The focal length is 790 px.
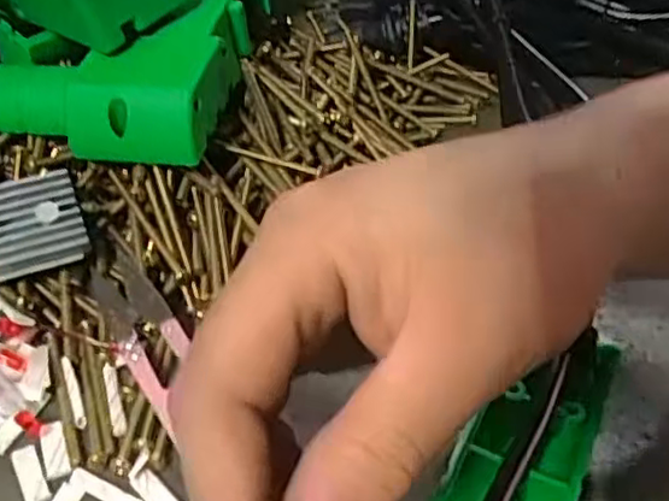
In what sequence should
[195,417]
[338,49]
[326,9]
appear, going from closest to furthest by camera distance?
[195,417] < [338,49] < [326,9]

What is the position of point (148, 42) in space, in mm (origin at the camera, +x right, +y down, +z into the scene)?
(-71, -80, 301)

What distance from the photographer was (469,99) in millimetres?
384

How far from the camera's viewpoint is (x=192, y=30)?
30.4 cm

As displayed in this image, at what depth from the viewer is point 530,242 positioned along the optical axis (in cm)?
15.3

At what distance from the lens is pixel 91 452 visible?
0.803 feet

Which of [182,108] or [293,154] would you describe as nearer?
[182,108]

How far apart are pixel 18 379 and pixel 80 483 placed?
4.7 centimetres

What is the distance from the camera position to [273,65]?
0.343 meters

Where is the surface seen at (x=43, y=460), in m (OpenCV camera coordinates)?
(-0.090, 0.065, 0.244)

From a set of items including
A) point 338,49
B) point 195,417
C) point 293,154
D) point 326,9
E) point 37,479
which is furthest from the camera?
point 326,9

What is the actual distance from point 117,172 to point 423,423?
0.640ft

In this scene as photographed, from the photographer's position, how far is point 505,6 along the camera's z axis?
0.378 m

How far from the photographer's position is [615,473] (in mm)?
241

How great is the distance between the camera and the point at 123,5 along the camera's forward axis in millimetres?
289

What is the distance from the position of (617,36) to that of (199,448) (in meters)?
0.317

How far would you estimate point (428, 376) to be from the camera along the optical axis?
0.150 metres

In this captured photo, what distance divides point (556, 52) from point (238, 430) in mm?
308

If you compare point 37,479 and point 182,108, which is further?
point 182,108

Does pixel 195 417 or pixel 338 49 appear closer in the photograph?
pixel 195 417

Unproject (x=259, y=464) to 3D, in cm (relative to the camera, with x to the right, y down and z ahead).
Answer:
(-1.3, 3.8, 14.0)
